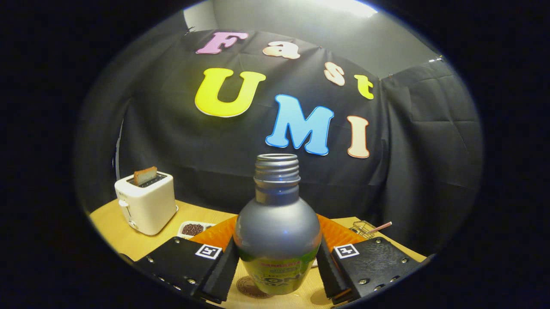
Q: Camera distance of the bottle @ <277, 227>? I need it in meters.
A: 0.078 m
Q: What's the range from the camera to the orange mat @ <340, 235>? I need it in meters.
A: 0.088 m
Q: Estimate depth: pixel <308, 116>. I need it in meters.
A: 0.650 m
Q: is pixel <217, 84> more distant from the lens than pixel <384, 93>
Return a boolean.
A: false
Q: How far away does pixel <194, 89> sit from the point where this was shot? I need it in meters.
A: 0.485 m
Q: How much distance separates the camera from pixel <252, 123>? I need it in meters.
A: 0.576 m
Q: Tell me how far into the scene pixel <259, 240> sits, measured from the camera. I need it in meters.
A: 0.074 m
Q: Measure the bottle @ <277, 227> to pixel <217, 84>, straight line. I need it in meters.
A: 0.684 m
